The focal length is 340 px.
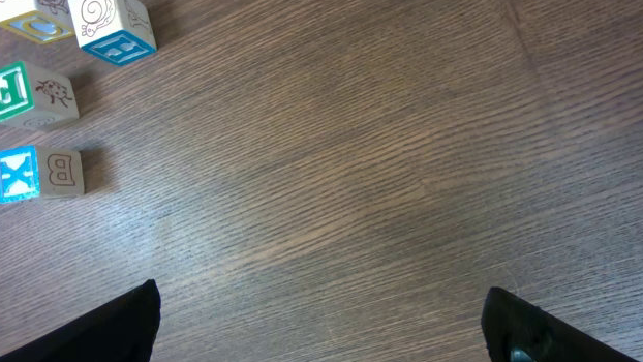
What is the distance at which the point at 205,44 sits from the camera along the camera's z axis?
0.676 ft

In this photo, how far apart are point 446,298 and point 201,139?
0.167m

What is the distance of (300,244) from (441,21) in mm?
148

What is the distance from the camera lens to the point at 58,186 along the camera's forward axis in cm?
19.7

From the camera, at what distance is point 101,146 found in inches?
8.45

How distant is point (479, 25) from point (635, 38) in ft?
0.248

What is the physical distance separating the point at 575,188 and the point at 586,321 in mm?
67

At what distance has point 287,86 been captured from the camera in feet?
0.645

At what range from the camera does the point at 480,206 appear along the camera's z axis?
0.582ft

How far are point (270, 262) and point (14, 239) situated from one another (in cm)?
17.7

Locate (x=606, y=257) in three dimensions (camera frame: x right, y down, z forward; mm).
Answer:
(143, 38, 167)

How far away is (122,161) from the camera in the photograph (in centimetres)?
21.2

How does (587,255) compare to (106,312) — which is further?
(587,255)

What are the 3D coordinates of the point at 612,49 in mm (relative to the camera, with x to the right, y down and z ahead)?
(149, -68, 170)

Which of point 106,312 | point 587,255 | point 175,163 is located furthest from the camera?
point 175,163

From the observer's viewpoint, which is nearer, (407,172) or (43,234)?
(407,172)

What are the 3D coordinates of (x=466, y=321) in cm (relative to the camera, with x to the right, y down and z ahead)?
(7.7, 7.4, 17.6)

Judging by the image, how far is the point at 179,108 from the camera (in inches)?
8.15

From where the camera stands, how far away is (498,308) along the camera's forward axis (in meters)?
0.087

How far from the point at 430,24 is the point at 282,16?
86 millimetres

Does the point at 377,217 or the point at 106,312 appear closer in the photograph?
the point at 106,312

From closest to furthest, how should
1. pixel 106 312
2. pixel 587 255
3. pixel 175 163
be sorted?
pixel 106 312 < pixel 587 255 < pixel 175 163

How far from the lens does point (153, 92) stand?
0.210m
